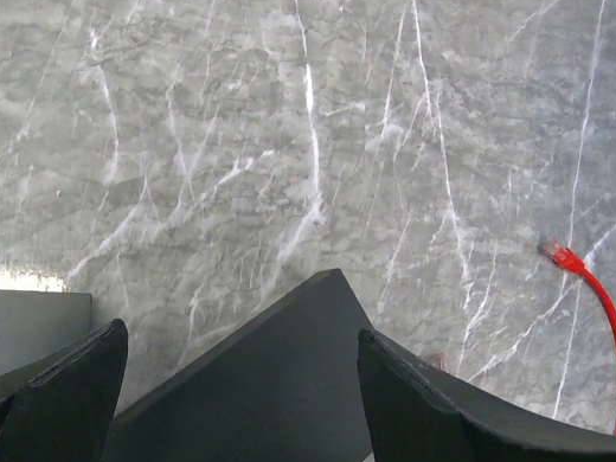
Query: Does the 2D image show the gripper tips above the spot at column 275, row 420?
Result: Yes.
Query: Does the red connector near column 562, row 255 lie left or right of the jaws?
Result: Right.
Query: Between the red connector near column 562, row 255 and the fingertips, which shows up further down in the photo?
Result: The fingertips.
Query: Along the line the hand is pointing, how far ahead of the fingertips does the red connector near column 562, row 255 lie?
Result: 166 mm.
